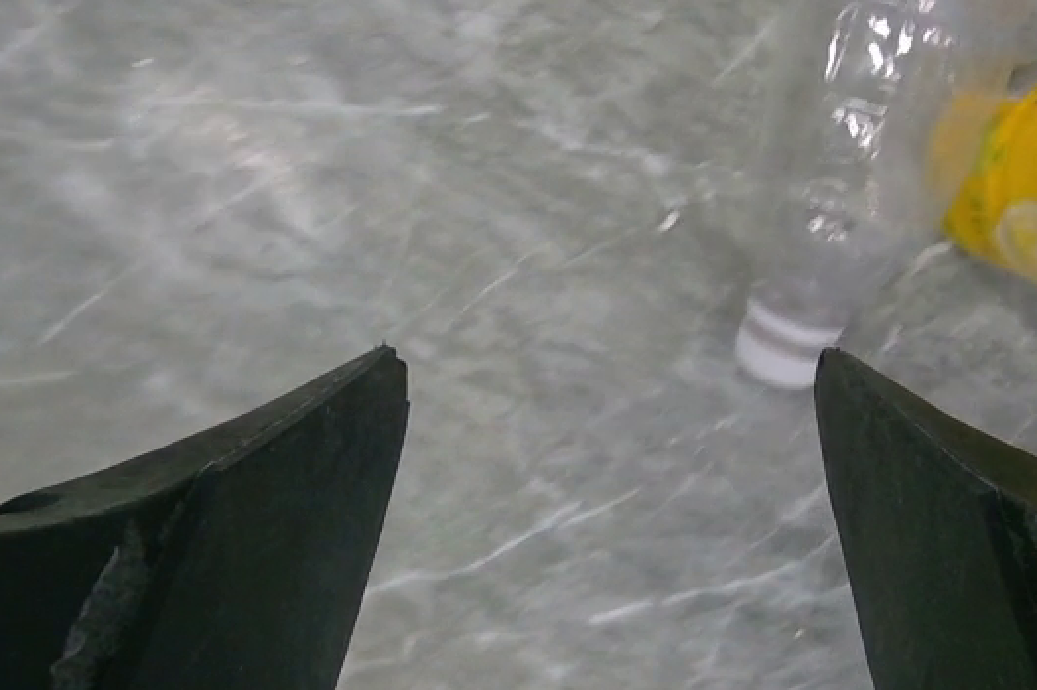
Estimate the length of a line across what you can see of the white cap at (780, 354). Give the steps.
True span ≈ 2.2 cm
Endpoints: (770, 385), (792, 322)
Span in the image = √((792 − 770)² + (385 − 322)²) = 67 px
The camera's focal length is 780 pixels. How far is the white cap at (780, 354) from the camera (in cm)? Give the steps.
Depth = focal length × true span / span in the image = 780 × 2.2 / 67 = 25.6 cm
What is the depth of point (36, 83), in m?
0.242
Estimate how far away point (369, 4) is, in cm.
24.2
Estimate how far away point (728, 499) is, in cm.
28.7
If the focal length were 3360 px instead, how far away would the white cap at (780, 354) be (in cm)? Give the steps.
Depth = focal length × true span / span in the image = 3360 × 2.2 / 67 = 110.3 cm
